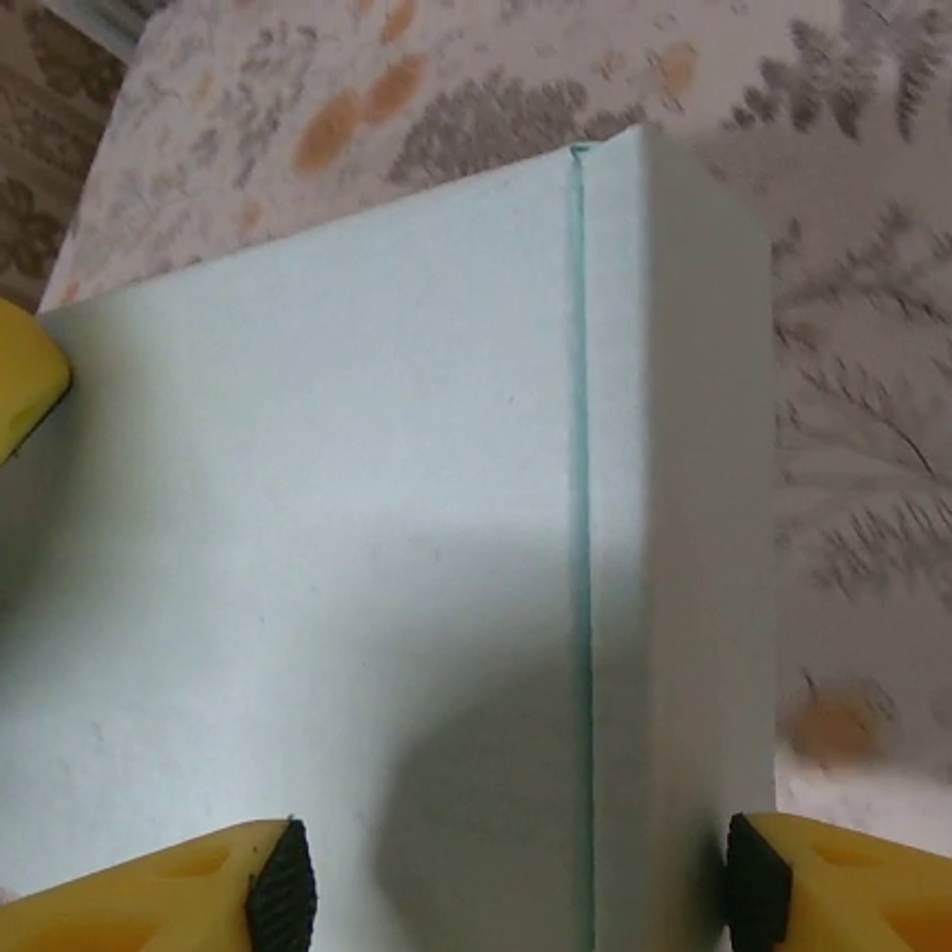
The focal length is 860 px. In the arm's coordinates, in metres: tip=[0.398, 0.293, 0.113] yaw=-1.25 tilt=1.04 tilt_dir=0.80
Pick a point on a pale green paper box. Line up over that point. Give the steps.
Pale green paper box: pixel (377, 545)
Spot straight below the gripper: (519, 856)
Gap right in the image ≈ -0.007 m
Gap up in the image ≈ 0.033 m
Image right, in the arm's axes = (cos(yaw), sin(yaw)) = (cos(-1.25), sin(-1.25)) = (0.315, -0.949)
Image up, in the arm's axes = (-sin(yaw), cos(yaw)) = (0.949, 0.315)
Move = gap right × image right + gap up × image up = -0.007 × (0.315, -0.949) + 0.033 × (0.949, 0.315) = (0.029, 0.017) m
New position = tip + move = (0.398, 0.293) + (0.029, 0.017) = (0.427, 0.310) m
Length of the move = √(0.029² + 0.017²) = 0.034 m
Already lined up (within 0.02 m)? 0.034 ≥ 0.02, so no
